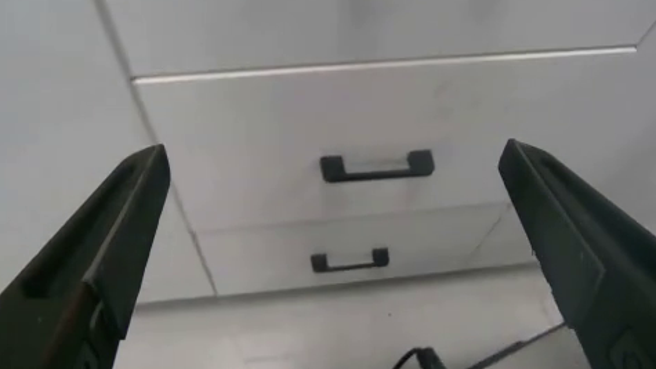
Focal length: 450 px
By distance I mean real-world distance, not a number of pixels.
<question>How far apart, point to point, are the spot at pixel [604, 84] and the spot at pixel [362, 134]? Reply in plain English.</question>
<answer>That's roughly 20.4 cm.</answer>
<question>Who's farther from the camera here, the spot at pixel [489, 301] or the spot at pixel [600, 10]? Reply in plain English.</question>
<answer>Probably the spot at pixel [489, 301].</answer>
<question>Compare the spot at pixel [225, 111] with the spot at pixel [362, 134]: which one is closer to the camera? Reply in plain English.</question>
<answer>That would be the spot at pixel [225, 111].</answer>
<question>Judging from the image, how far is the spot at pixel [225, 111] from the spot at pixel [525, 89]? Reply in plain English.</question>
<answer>Estimated: 23.7 cm.</answer>
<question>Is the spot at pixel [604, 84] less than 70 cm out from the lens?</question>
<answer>yes</answer>
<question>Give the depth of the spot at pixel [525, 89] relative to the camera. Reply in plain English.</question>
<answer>Somewhere near 36.6 cm.</answer>
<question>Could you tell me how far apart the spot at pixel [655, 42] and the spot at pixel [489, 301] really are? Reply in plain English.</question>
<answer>Somewhere around 47.4 cm.</answer>
